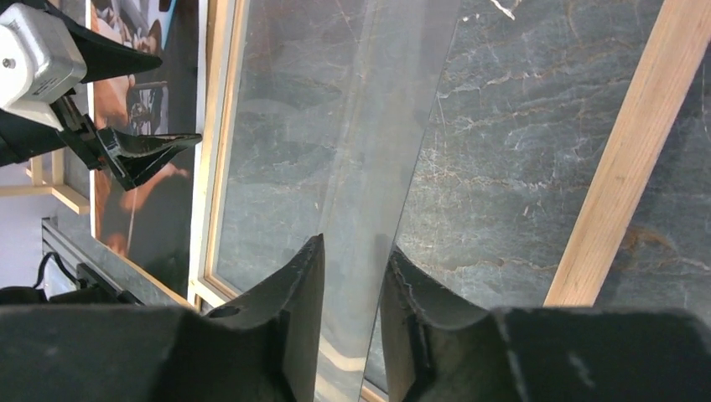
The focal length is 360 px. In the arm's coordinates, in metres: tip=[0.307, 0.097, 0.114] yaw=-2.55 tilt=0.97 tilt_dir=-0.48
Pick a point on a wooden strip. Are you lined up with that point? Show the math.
Wooden strip: pixel (677, 43)
Going straight down, the gripper lands at: (444, 218)
Error right in the image ~ 0.108 m
Error up in the image ~ 0.083 m
Image right, in the arm's axes = (cos(yaw), sin(yaw)) = (cos(-2.55), sin(-2.55)) = (-0.830, -0.558)
Image up, in the arm's axes = (-sin(yaw), cos(yaw)) = (0.558, -0.830)
Move = error right * image right + error up * image up = 0.108 * (-0.830, -0.558) + 0.083 * (0.558, -0.830) = (-0.043, -0.129) m
Target = tip + move = (0.307, 0.097) + (-0.043, -0.129) = (0.264, -0.032) m
Distance to move = sqrt((-0.043)**2 + (-0.129)**2) = 0.136 m
Lined up (within 0.02 m)? 0.136 >= 0.02, so no
